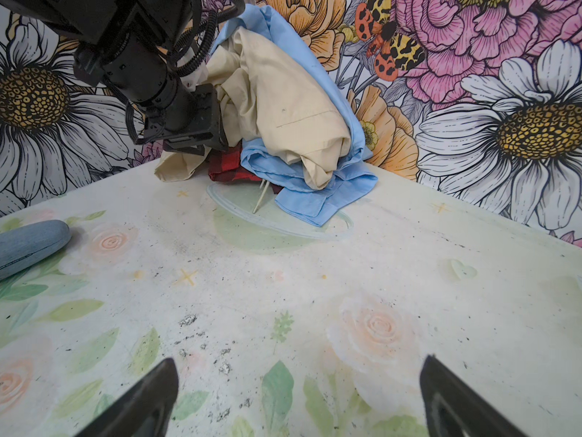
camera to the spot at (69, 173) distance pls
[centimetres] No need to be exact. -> 49
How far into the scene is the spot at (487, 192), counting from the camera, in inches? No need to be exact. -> 17
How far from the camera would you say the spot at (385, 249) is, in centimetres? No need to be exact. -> 36
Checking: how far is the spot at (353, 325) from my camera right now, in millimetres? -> 270
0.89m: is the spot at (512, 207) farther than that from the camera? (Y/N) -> N.
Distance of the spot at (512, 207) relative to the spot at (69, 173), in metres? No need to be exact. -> 0.83
